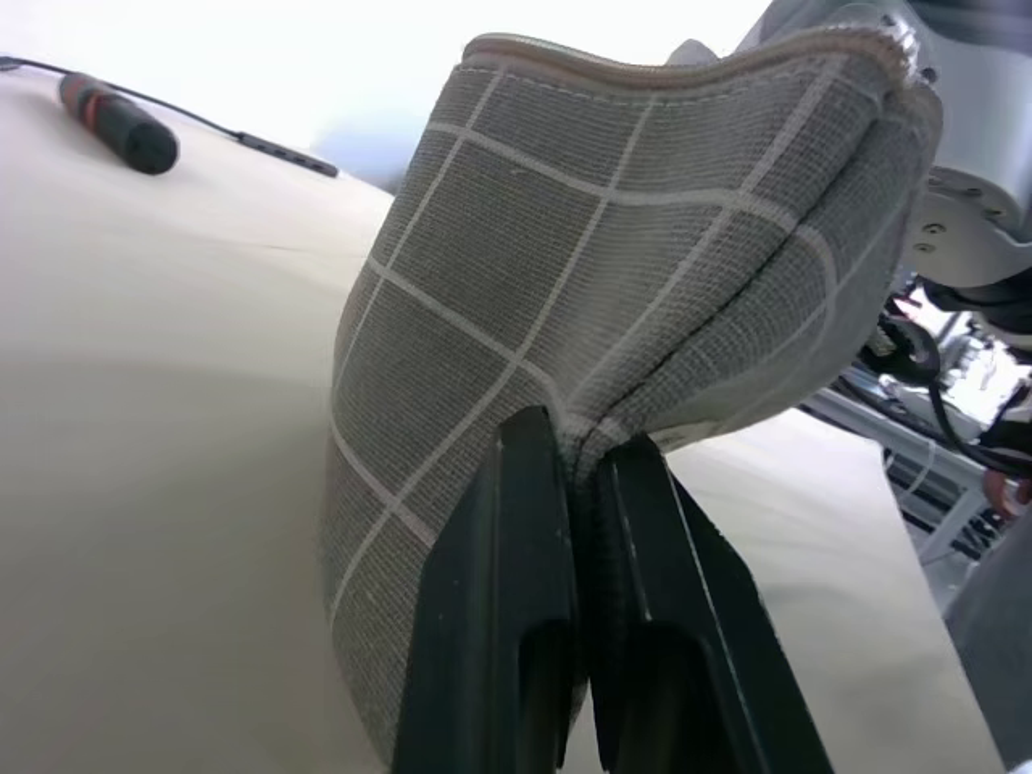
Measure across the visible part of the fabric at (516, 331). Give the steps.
Real size ≈ 12.8 cm
Edge pixels: (327, 494), (866, 32)
Size in pixels = √((866 − 327)² + (494 − 32)²) = 710 px
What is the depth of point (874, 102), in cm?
8.5
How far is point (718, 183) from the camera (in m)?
0.089
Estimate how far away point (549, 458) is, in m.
0.073
